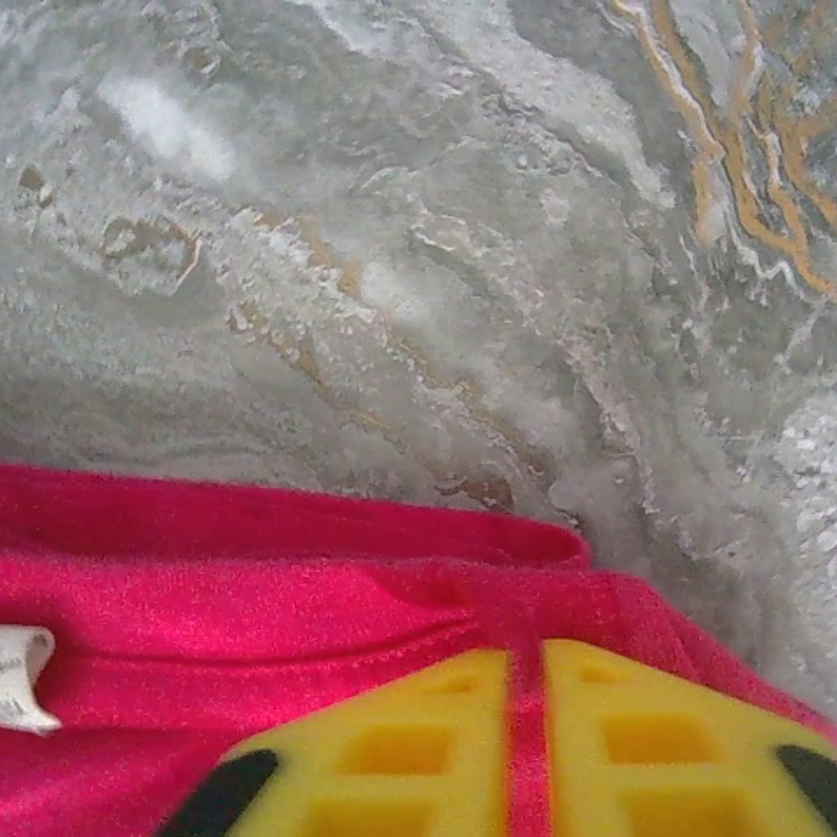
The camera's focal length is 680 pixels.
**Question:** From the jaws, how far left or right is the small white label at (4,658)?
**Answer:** Left 8.3cm

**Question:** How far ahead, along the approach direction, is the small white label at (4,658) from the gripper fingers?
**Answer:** 1.2cm

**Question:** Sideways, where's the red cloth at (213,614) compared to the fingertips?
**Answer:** Left 5.0cm

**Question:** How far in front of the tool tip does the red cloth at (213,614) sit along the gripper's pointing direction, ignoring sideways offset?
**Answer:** 1.6cm

